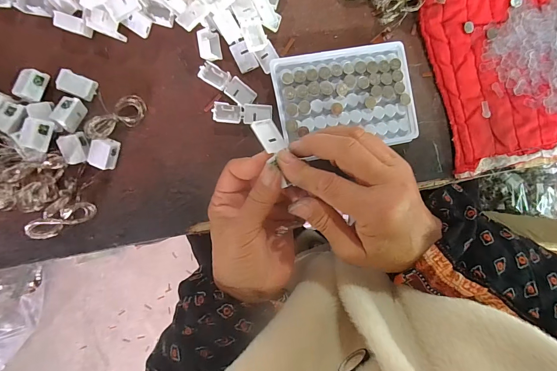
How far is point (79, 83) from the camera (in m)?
0.277
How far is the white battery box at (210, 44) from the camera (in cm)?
30.0
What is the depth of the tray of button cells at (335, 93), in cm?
30.9
